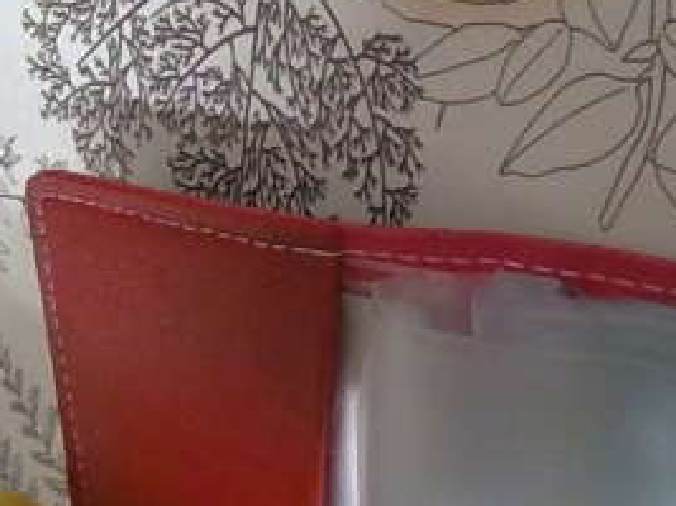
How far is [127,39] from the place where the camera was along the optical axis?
0.467ft

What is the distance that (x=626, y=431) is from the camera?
95 millimetres

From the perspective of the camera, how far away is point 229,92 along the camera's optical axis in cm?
13.0

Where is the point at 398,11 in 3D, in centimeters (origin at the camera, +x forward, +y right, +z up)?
(10.7, 0.7, 2.6)

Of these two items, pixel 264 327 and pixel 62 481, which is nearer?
pixel 264 327

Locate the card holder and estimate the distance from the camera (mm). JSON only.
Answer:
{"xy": [188, 363], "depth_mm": 134}

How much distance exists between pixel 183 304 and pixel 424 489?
0.134 feet

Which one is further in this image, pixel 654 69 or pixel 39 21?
pixel 39 21

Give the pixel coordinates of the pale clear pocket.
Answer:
[606, 487]

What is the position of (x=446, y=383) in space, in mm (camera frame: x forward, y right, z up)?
(106, 12, -14)

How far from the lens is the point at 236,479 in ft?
0.446

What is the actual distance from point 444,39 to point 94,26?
0.065 m

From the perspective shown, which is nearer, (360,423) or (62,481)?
(360,423)

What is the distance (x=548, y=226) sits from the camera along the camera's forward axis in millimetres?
100

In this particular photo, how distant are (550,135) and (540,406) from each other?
0.027 meters

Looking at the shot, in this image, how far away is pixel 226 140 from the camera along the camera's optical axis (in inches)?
5.21

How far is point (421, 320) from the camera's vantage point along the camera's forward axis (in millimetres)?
107

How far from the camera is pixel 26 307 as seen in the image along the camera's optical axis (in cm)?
18.3

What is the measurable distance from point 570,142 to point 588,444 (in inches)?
1.18
